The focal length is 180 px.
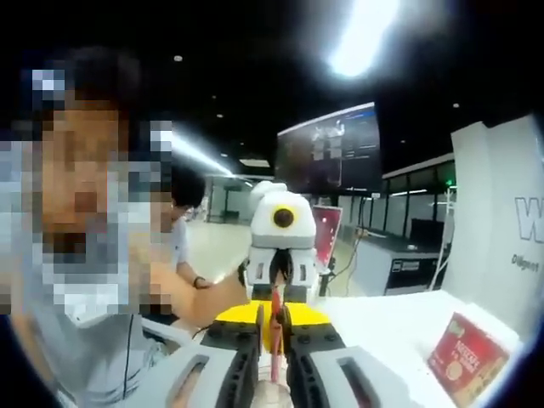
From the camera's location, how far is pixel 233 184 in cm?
479.4

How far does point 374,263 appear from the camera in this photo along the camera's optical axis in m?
2.117

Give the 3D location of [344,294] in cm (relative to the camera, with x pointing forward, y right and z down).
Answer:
(234.5, 105.9, 111.3)

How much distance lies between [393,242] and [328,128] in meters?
2.539

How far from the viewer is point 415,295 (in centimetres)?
63.2

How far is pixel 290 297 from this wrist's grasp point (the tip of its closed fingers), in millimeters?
39

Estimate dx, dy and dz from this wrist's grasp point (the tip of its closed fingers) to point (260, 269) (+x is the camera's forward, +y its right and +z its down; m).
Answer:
(0.064, -0.025, -0.001)

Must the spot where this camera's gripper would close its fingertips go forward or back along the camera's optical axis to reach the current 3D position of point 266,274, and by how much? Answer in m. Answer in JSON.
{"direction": "forward", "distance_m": 0.057}

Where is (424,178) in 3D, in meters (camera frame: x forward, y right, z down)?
(2.700, 3.184, -0.869)

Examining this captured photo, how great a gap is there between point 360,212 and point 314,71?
4106 millimetres

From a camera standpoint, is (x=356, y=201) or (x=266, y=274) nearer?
(x=266, y=274)

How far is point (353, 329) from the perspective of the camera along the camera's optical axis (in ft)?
1.491

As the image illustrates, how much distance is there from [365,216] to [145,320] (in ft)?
17.516

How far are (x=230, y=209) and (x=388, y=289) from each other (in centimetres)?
416.4

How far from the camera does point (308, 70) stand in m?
1.484

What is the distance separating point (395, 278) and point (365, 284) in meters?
0.600

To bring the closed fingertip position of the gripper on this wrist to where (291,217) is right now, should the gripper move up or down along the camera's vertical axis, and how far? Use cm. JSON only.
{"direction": "up", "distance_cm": 5.8}

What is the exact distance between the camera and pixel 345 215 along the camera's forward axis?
192.60 inches

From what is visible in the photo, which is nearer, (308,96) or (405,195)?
(308,96)

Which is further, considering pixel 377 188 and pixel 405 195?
pixel 405 195

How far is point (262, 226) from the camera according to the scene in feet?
0.677

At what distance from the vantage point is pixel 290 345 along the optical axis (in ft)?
0.214

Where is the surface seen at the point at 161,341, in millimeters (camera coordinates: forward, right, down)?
(366, -335, 366)

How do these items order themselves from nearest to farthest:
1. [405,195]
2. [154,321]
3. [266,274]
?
[266,274] < [154,321] < [405,195]

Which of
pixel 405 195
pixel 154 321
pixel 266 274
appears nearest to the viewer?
pixel 266 274

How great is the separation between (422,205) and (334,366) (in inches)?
164.52

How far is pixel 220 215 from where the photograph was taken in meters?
4.795
